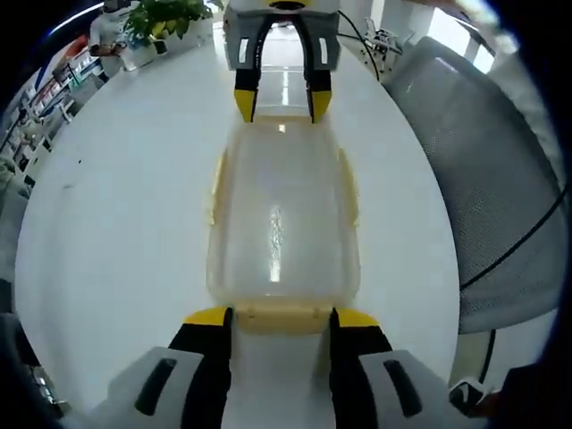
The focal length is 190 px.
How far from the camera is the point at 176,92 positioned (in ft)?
0.84

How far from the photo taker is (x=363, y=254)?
0.473 ft

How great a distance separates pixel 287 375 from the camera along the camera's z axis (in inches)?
4.19

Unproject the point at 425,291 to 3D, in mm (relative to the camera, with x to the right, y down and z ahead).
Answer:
(131, 66, 129)

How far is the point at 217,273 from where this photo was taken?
0.14m

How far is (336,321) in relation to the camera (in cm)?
9.0

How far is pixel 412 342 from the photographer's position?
0.11 metres

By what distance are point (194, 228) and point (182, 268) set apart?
1.44 inches

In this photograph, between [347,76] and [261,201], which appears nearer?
[261,201]

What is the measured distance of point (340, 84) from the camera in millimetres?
254

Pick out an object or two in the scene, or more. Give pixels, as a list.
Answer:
- lidded clear container (281, 233)

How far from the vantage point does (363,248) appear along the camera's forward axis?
0.15 metres

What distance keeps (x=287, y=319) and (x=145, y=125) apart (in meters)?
0.34

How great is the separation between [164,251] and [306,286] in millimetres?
125

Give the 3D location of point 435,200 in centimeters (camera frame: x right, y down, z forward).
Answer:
(17.6, -2.3, 16.6)

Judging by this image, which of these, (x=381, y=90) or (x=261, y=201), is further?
(x=381, y=90)

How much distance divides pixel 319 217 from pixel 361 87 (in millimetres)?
281

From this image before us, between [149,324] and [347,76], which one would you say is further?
[347,76]
